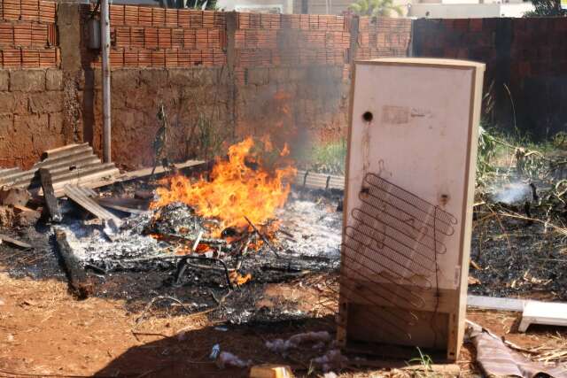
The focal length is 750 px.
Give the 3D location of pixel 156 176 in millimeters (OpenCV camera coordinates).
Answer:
(-1792, -175, 10578)

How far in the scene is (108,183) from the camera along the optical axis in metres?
9.86

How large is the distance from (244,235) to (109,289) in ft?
6.34

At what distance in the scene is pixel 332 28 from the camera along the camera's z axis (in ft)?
46.2

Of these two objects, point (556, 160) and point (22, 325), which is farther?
point (556, 160)

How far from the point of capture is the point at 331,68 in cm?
1422

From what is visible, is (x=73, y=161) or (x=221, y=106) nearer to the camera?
(x=73, y=161)

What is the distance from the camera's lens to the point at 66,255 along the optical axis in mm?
7344

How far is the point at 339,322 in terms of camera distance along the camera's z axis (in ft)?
16.8

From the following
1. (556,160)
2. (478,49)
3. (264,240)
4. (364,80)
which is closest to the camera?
(364,80)

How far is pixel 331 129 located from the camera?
14.3 metres

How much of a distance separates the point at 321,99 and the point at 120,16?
473 centimetres

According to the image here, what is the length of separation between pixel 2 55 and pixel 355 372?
6.22m

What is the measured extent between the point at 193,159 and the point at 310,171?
6.17 feet

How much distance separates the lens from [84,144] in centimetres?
1004

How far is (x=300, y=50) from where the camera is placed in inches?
528

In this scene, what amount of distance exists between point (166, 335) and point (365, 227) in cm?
174

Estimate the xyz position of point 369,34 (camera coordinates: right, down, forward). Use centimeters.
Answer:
(171, -307, 1488)

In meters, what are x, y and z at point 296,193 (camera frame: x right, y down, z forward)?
(0.18, 0.06, 10.54)

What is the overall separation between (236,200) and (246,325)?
11.5ft

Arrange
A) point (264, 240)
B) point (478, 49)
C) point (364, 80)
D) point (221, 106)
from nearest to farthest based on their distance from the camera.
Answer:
1. point (364, 80)
2. point (264, 240)
3. point (221, 106)
4. point (478, 49)

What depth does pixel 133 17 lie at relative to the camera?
10586 mm

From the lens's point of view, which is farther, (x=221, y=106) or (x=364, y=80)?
(x=221, y=106)
